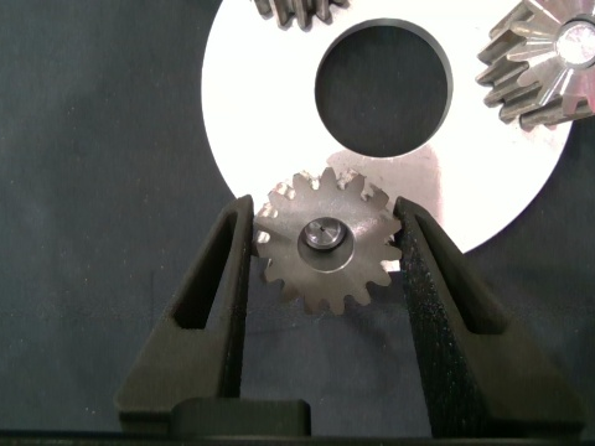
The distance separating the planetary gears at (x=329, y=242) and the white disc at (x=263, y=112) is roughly 6.7 centimetres.
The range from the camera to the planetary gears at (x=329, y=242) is 11.4 centimetres.
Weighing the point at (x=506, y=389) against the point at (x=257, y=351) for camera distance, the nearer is the point at (x=506, y=389).
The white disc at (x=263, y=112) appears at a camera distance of 15.5 centimetres.
